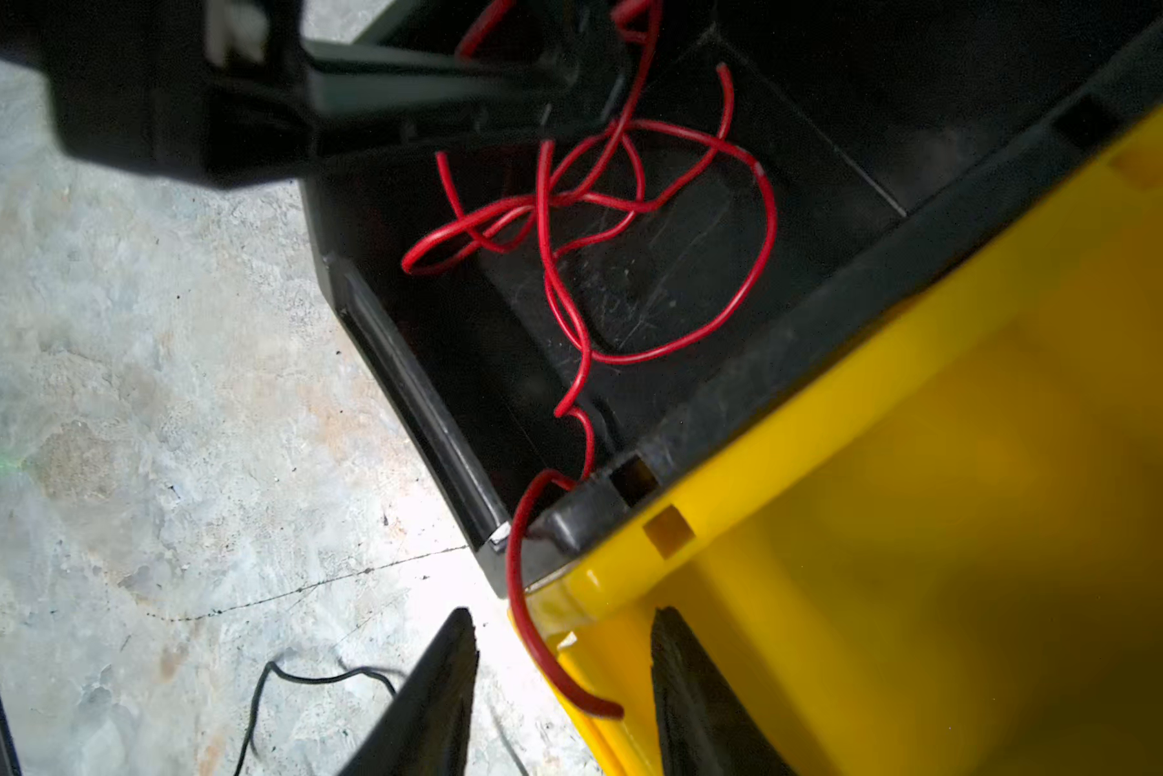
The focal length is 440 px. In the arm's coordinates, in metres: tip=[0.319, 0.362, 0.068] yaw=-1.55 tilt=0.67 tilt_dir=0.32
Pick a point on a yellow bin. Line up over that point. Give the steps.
Yellow bin: at (906, 559)
Spot straight below the gripper: (555, 631)
Gap right in the image: about 0.094 m
Gap up in the image: about 0.007 m
Image right, in the arm's axes = (cos(yaw), sin(yaw)) = (cos(-1.55), sin(-1.55)) = (0.021, -1.000)
Image up, in the arm's axes = (-sin(yaw), cos(yaw)) = (1.000, 0.021)
Move = gap right * image right + gap up * image up = 0.094 * (0.021, -1.000) + 0.007 * (1.000, 0.021) = (0.009, -0.094) m
Goal = tip + move = (0.319, 0.362) + (0.009, -0.094) = (0.328, 0.268) m
Distance to move = sqrt(0.009^2 + (-0.094)^2) = 0.094 m
Lined up to begin with (within 0.02 m)? 0.094 >= 0.02, so no
